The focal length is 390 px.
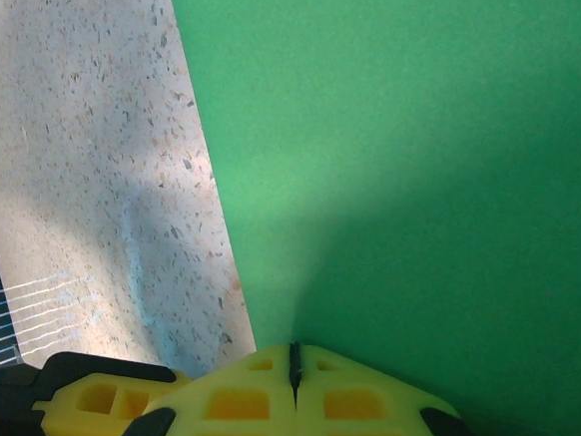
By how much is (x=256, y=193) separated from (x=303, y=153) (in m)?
0.019

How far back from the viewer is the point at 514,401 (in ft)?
0.205

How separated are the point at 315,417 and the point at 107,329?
0.186 m

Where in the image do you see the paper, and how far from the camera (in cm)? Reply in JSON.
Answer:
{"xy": [419, 178], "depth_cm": 6.7}

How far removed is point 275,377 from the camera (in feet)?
0.239

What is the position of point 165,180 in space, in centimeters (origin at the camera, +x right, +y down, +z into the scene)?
(-4.1, -1.2, 12.7)

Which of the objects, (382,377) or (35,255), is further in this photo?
(35,255)

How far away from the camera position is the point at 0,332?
0.579 m

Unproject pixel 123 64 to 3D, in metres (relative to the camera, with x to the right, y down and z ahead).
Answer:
(-0.056, -0.052, 0.131)

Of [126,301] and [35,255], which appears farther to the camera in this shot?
[35,255]

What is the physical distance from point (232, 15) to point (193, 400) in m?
0.081

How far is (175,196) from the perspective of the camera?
124mm

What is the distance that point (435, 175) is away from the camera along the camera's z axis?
0.064 metres

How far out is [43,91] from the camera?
0.204 m

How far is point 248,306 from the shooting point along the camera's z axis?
0.353 feet

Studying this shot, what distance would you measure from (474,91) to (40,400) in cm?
13.1

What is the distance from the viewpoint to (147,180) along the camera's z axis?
136 mm

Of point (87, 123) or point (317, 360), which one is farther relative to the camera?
point (87, 123)
